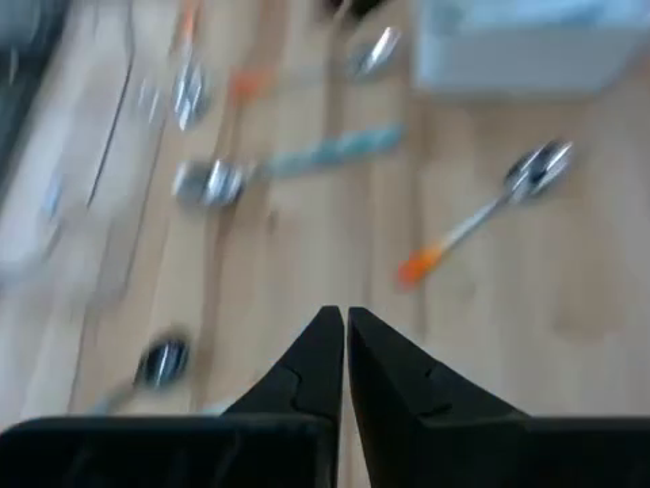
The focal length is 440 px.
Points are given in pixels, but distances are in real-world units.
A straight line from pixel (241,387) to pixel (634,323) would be 28.7 cm long.
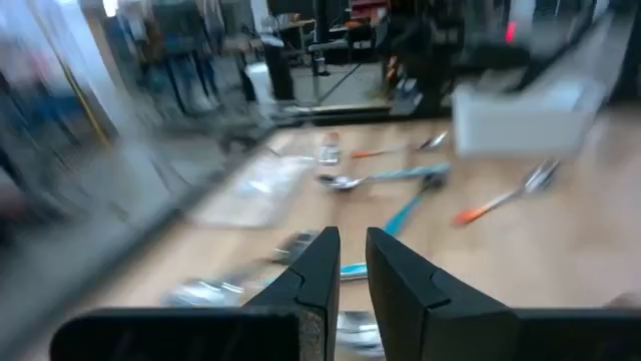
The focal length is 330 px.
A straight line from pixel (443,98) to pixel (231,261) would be 55.4 cm long.
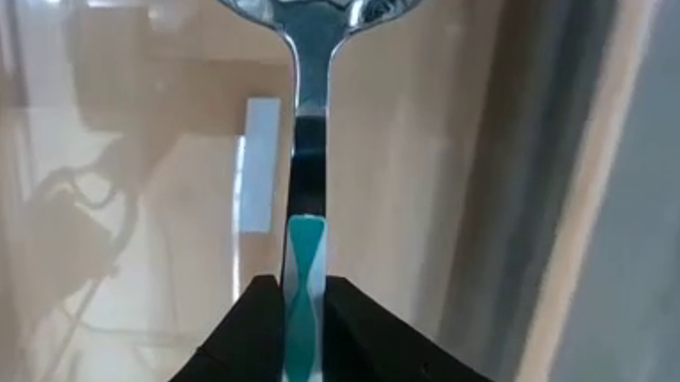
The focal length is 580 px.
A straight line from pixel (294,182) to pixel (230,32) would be 7.4 cm long.
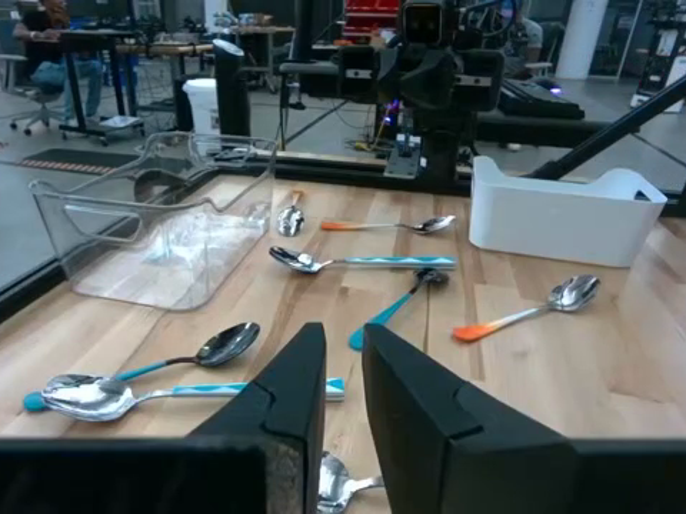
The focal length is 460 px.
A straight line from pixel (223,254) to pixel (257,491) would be 46.3 cm long.
